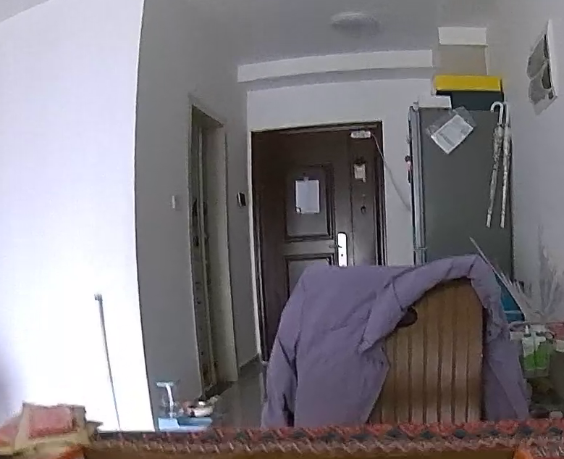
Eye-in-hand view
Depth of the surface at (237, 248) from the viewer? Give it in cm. 447.8 centimetres
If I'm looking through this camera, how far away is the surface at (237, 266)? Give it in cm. 443.5 centimetres
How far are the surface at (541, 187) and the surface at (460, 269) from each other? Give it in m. 1.371 metres
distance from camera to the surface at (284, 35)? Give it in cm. 404.1 centimetres
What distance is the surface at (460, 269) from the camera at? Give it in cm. 108.2 centimetres
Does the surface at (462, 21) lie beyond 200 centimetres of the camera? yes
